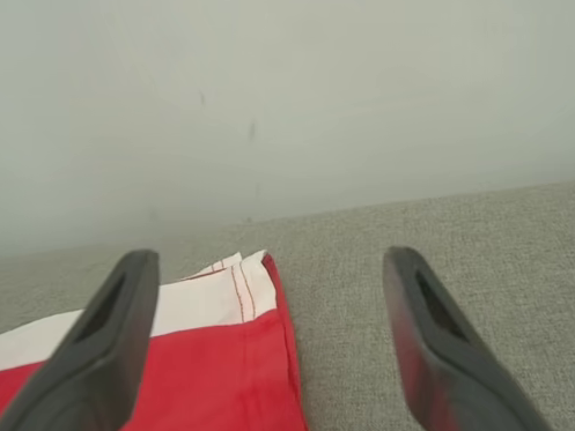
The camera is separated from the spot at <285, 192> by 48.9 cm.
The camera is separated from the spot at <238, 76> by 43.3 cm.
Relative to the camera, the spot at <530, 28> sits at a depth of 38.6 cm.
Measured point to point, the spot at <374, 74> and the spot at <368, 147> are 6.1 cm apart.
